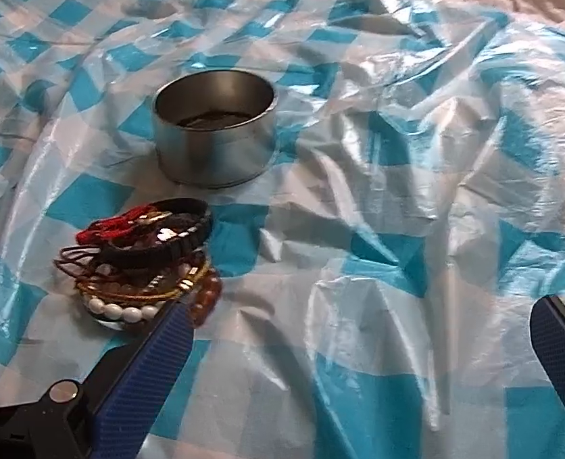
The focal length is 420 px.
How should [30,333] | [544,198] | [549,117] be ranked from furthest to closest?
[549,117], [544,198], [30,333]

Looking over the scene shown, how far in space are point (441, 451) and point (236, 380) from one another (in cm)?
9.4

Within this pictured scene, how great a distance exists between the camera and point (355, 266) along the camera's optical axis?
0.236 m

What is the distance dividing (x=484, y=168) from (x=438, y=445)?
18.0cm

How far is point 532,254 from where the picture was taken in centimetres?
22.1

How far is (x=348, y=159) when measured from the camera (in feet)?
0.976

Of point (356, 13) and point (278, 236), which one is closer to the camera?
point (278, 236)

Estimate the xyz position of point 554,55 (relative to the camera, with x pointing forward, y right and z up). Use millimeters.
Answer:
(401, 331, 213)

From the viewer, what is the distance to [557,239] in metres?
0.224

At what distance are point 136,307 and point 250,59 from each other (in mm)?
324

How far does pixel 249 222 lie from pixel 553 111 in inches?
10.93

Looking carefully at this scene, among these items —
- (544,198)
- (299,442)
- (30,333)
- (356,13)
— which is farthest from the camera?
(356,13)

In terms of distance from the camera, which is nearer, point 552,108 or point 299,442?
point 299,442

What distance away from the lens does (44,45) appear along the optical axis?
503 millimetres

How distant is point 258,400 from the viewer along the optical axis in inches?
6.83

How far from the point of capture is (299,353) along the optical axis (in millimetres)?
187

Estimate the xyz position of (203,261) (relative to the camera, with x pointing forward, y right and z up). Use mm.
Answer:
(241, -47, -19)

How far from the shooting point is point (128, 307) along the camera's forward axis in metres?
0.206

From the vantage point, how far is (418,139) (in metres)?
0.299

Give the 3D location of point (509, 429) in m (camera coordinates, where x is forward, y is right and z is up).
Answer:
(0.149, 0.095, -0.092)

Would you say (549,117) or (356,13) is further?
(356,13)

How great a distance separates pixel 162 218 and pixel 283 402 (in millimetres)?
130

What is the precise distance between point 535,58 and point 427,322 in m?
0.382
